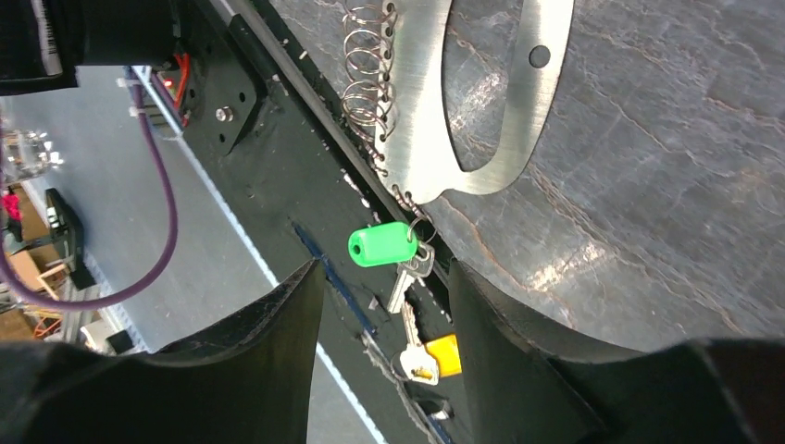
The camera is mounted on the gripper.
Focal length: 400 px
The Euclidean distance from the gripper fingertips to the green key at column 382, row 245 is 75 millimeters.
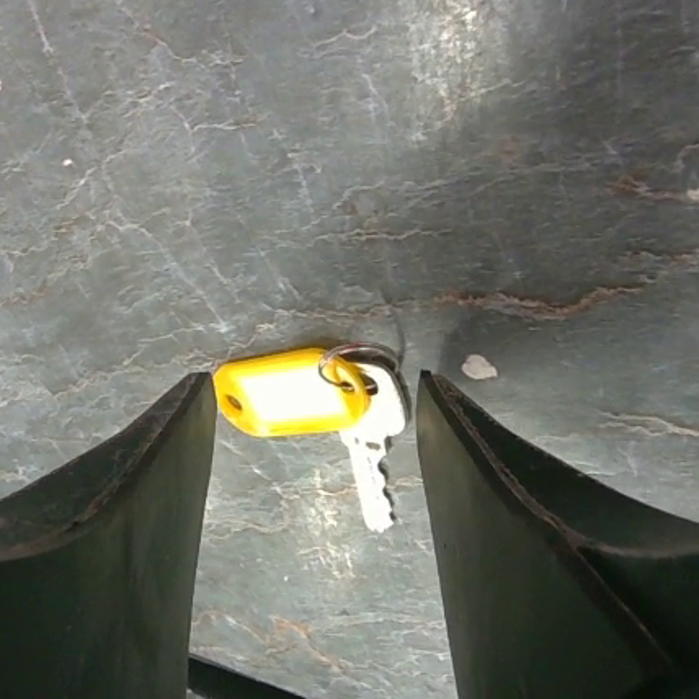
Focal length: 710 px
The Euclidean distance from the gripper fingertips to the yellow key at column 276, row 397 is 28 millimeters.
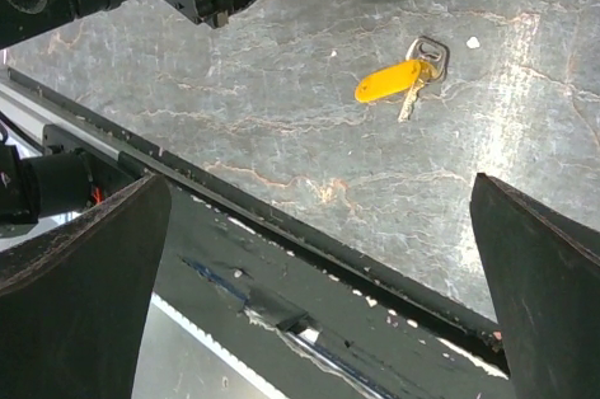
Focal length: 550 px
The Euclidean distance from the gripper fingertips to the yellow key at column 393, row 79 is 187 millimeters.
